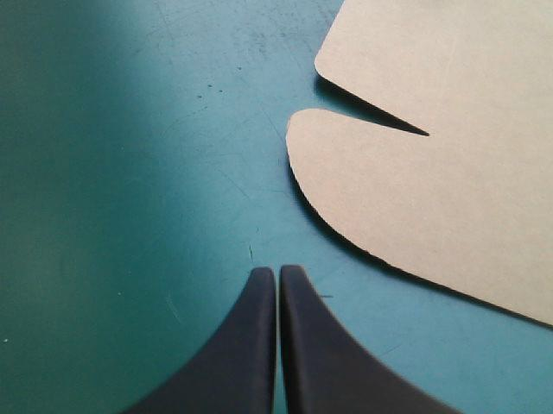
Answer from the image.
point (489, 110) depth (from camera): 12.0 inches
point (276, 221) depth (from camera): 10.5 inches
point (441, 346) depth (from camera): 9.0 inches
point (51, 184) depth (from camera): 11.1 inches
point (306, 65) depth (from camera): 13.2 inches
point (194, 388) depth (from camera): 2.5 inches
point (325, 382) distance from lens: 2.6 inches
